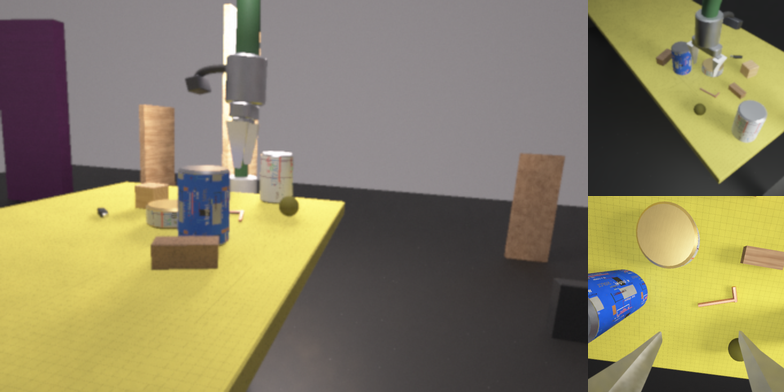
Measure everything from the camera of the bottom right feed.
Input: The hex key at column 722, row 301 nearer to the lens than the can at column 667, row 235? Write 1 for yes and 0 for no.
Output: 0
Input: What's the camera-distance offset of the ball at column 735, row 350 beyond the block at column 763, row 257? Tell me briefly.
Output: Looks like 3.4 centimetres.
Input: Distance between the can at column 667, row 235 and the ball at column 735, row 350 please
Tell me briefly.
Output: Close to 20.6 centimetres.
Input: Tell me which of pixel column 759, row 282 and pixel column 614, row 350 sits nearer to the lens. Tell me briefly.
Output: The closer one is pixel column 759, row 282.
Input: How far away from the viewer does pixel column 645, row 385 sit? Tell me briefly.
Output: 118.0 centimetres.
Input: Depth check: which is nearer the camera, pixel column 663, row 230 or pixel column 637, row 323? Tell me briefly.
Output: Pixel column 663, row 230, it seems.
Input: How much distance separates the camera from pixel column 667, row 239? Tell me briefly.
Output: I'd say 18.3 centimetres.
